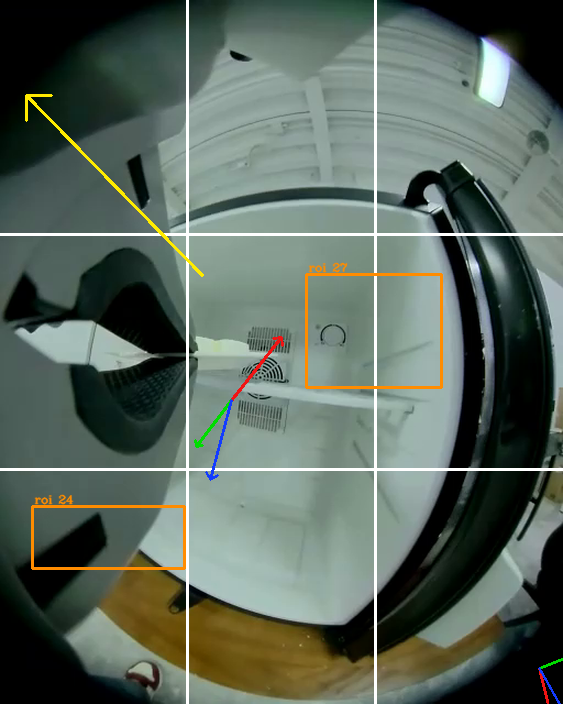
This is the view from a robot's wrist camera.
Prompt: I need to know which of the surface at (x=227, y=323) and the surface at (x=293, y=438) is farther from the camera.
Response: The surface at (x=227, y=323).

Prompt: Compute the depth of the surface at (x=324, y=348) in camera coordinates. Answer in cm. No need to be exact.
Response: Approximately 45 cm.

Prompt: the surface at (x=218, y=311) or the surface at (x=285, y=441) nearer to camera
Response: The surface at (x=285, y=441).

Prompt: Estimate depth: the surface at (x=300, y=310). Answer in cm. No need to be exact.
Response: Approximately 48 cm.

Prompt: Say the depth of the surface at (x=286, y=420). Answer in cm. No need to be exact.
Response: Approximately 46 cm.

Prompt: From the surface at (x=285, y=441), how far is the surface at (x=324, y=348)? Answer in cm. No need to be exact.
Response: Approximately 30 cm.

